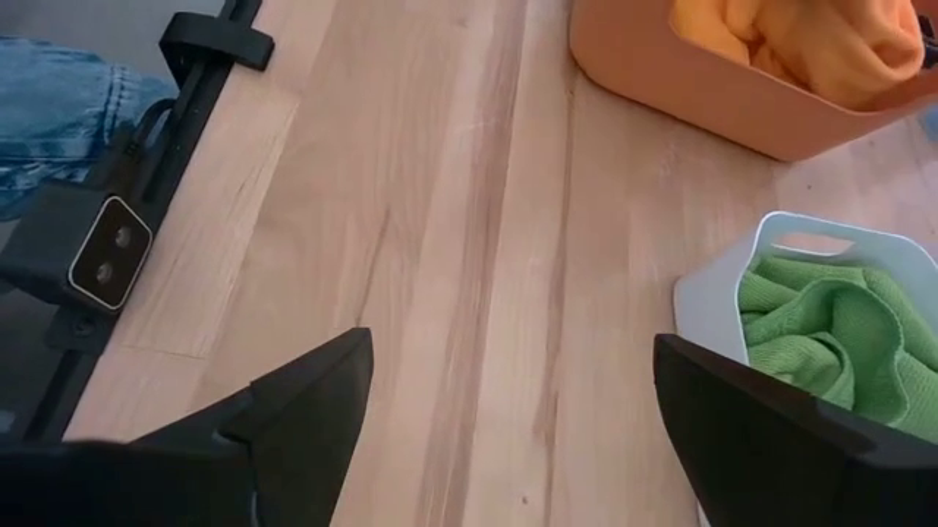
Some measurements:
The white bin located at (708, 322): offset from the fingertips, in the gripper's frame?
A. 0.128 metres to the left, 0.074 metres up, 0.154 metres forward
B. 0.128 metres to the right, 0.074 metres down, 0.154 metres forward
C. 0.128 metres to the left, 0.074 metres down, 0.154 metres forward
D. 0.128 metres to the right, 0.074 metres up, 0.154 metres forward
B.
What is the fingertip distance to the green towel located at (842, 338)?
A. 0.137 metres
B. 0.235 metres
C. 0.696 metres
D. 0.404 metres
B.
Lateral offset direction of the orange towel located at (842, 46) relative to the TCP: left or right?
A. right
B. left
A.
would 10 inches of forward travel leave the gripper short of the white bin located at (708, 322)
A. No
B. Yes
A.
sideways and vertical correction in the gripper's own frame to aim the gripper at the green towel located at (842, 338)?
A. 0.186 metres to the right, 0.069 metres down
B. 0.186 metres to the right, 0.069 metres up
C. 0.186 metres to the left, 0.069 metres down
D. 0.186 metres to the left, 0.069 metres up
A.
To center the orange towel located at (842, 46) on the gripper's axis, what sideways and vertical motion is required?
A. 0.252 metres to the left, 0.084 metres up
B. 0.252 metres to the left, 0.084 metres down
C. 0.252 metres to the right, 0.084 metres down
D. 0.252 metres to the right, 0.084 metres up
D.
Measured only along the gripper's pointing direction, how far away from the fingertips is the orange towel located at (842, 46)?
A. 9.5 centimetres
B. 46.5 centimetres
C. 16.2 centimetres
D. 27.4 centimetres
D.
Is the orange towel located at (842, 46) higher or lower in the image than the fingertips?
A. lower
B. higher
B.
